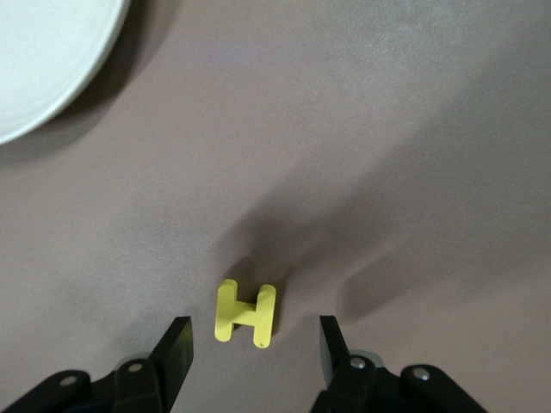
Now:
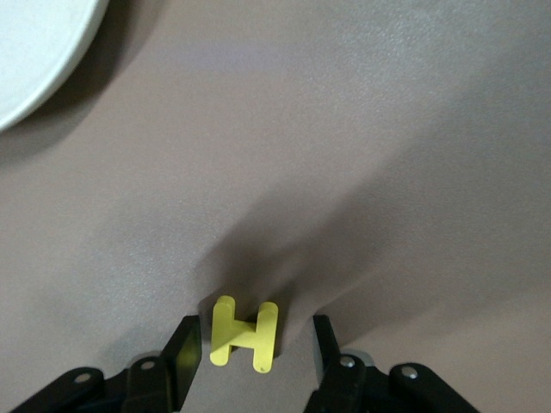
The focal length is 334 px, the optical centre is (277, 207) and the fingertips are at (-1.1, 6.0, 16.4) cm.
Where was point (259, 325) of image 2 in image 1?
[259, 305]
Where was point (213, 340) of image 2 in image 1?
[218, 318]
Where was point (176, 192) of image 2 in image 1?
[184, 185]
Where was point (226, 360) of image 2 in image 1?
[229, 337]
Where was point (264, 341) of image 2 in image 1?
[264, 319]
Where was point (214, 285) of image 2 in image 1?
[219, 269]
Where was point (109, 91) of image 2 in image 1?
[124, 94]
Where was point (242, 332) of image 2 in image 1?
[243, 311]
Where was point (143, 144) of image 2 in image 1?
[154, 142]
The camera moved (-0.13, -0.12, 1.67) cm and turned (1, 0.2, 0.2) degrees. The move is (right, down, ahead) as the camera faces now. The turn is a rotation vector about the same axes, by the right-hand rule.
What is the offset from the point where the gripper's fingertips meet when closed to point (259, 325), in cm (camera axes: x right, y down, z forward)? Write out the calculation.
In image 1: (259, 305)
Lens distortion: small
With the camera's turn undone = (259, 305) rotated by (-1, -0.2, -0.2) degrees = (258, 311)
Shift in y = 311 - 325 = -14 px
Pixels from centre = 311 - 207 = 104 px
Depth = (focal length * move down - pixels from centre * move ahead) / shift = (334 * (-0.12) - 104 * 1.67) / (-14) = (-40.08 - 173.68) / (-14) = -213.76 / (-14) = 15.3 cm
Right of the camera = (x - centre x) * depth / focal length = (259 - 277) * 15.3 / 334 = -0.8 cm
Down from the camera = (y - centre y) * depth / focal length = (325 - 207) * 15.3 / 334 = 5.4 cm
From the fingertips = (right, down, depth) - fingertips = (-0.8, 5.4, 15.3) - (-1.1, 6.0, 16.4) = (0.3, -0.6, -1.1) cm
Would the fingertips close on that exact spot? yes
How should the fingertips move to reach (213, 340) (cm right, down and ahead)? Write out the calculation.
In image 1: (218, 318)
Lens distortion: small
With the camera's turn undone = (218, 318) rotated by (-1, -0.2, -0.2) degrees = (217, 325)
Shift in y = 325 - 340 = -15 px
Pixels from centre = 325 - 207 = 118 px
Depth = (focal length * move down - pixels from centre * move ahead) / shift = (334 * (-0.12) - 118 * 1.67) / (-15) = (-40.08 - 197.06) / (-15) = -237.14 / (-15) = 15.8 cm
Right of the camera = (x - centre x) * depth / focal length = (213 - 277) * 15.8 / 334 = -3.0 cm
Down from the camera = (y - centre y) * depth / focal length = (340 - 207) * 15.8 / 334 = 6.3 cm
From the fingertips = (right, down, depth) - fingertips = (-3.0, 6.3, 15.8) - (-1.1, 6.0, 16.4) = (-1.9, 0.3, -0.6) cm
Would the fingertips close on that exact spot? yes
